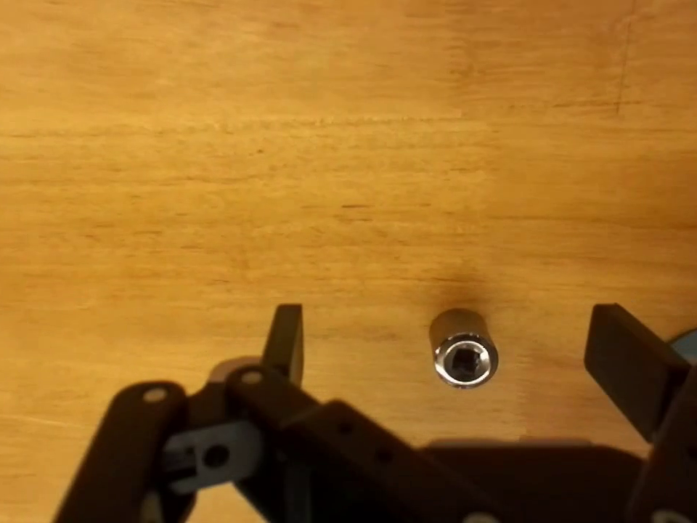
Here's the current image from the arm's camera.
distance from camera to the spot at (200, 402): 0.113 m.
the spot at (306, 129)–the socket @ (463, 349) distance: 0.114 m.
depth at the spot at (637, 335): 0.136 m.
the spot at (306, 129) depth: 0.227 m.
distance from camera to the socket @ (463, 349): 0.222 m.
range to the spot at (276, 77): 0.222 m.
camera-to-spot at (73, 146) distance: 0.237 m.
measured depth of the spot at (619, 149): 0.219 m.
